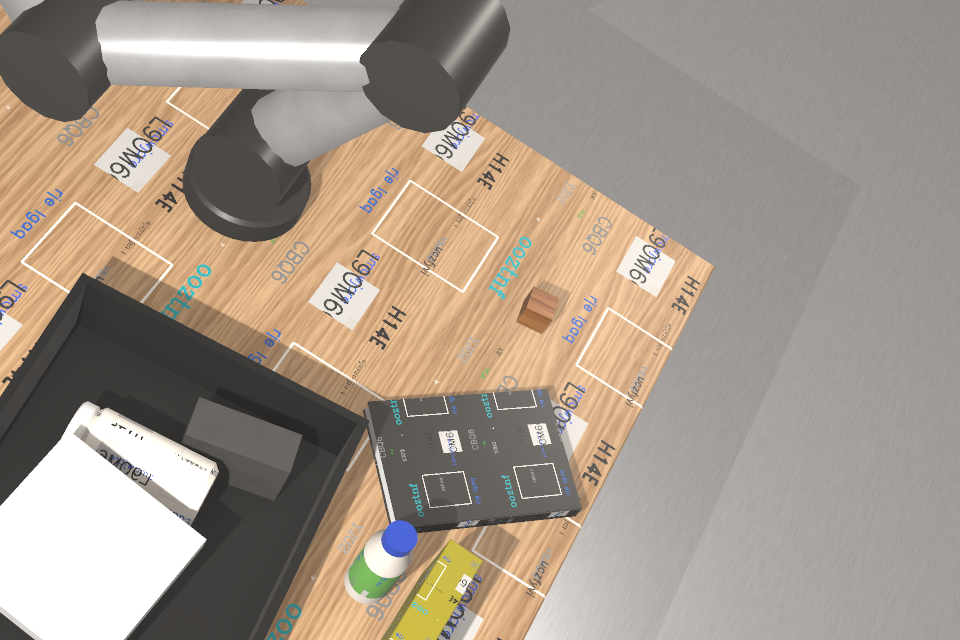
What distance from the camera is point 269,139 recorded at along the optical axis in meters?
1.56

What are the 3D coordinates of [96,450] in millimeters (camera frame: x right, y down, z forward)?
(-339, 115, 1423)

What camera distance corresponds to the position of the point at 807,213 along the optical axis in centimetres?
304.4

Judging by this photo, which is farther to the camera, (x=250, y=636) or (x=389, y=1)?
(x=389, y=1)

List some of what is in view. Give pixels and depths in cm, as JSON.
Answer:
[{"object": "book", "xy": [471, 460], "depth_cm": 160.2}]

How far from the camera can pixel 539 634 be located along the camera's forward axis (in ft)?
7.90

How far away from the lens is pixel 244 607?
146.1 cm

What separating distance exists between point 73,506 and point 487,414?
0.45m

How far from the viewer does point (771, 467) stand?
8.899ft

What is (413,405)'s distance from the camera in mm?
1611

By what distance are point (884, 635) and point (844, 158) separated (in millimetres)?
989

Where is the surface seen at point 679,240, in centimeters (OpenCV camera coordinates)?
(35.9, -14.3, 290.0)

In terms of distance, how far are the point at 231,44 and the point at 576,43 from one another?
5.663 feet

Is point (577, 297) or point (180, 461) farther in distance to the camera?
point (577, 297)

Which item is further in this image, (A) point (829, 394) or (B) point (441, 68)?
(A) point (829, 394)

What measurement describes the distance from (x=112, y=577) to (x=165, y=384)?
24.4 cm

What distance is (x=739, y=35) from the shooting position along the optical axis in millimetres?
3233

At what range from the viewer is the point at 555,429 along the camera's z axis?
1.66 meters
